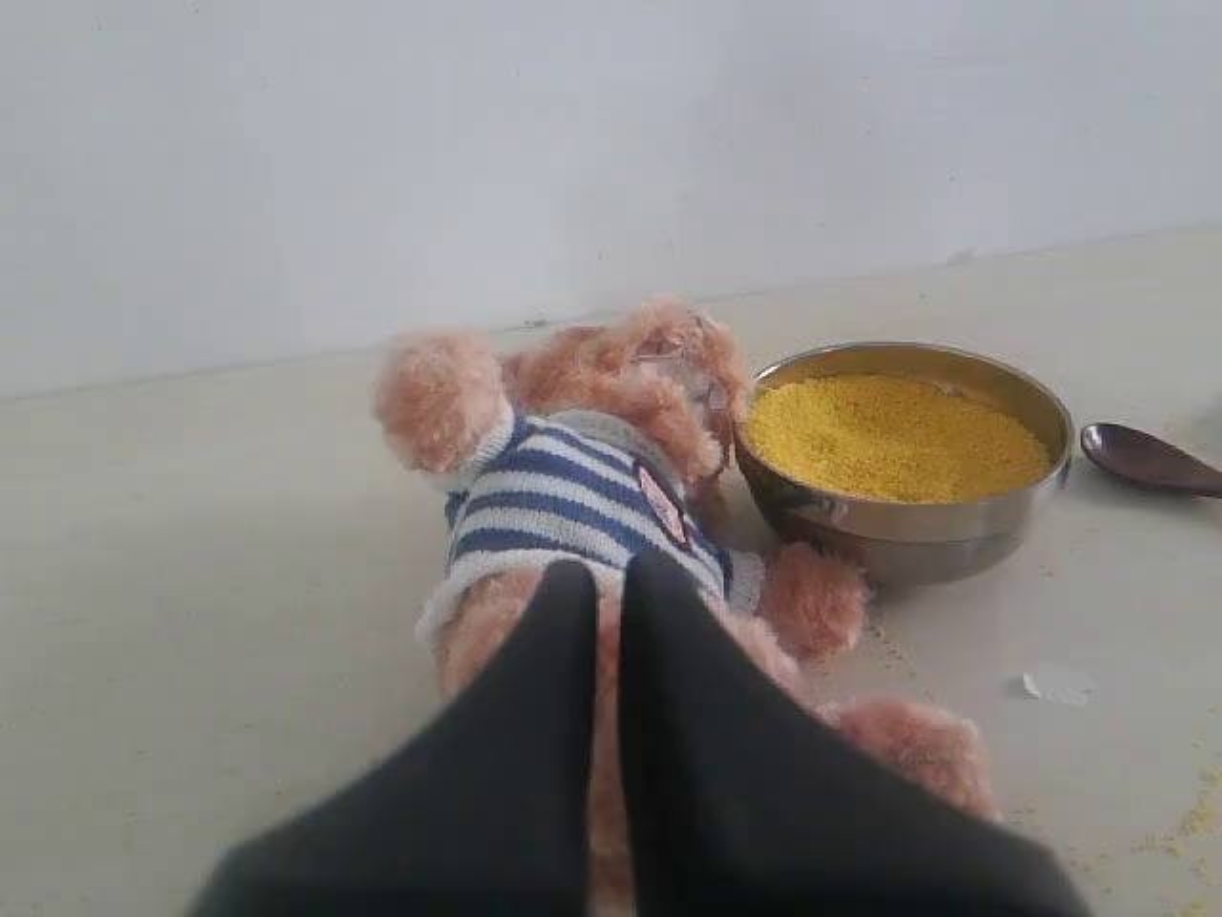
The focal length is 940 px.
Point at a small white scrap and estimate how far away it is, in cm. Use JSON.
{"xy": [1051, 682], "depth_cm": 36.4}
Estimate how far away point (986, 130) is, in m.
0.673
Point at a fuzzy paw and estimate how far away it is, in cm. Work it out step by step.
Position in the image: (812, 602)
Endpoints: (765, 581), (860, 629)
Apparent span = √((860 − 765)² + (629 − 581)²) = 106 px
Real span ≈ 4.1 cm
Depth = focal length × real span / apparent span = 940 × 4.1 / 106 = 36.4 cm
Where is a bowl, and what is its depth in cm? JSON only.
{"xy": [905, 543], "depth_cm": 36.2}
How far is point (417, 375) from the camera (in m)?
0.312
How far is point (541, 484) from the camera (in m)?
0.314
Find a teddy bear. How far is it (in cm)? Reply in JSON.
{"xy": [583, 447], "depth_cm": 33.7}
